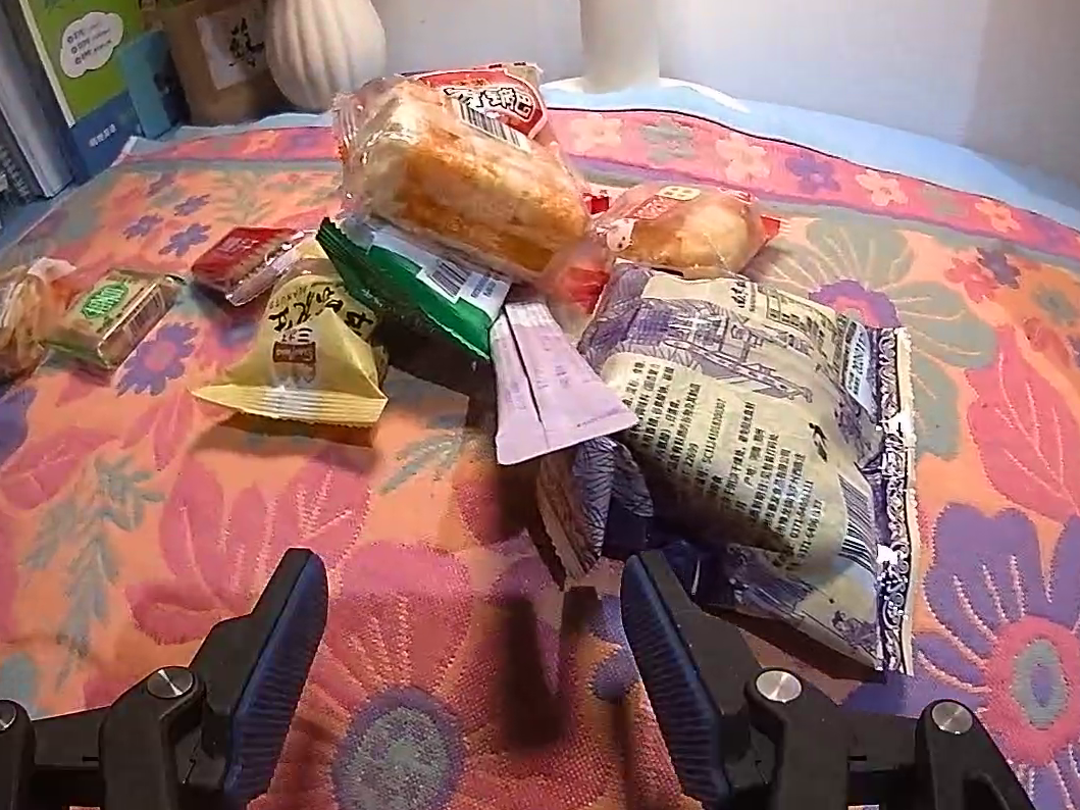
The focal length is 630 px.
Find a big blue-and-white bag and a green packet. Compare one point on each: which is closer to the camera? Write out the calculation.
Big blue-and-white bag: pixel (758, 413), depth ≈ 12.7 cm
Green packet: pixel (428, 279), depth ≈ 18.8 cm
Compare the depths: 12.7 < 18.8
Closer: big blue-and-white bag
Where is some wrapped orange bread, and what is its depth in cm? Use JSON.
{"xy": [459, 179], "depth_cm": 18.0}
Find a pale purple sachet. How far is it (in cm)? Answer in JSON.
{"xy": [551, 383], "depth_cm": 12.8}
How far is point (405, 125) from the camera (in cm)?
17.2
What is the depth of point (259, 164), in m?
0.363
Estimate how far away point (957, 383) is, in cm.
16.8
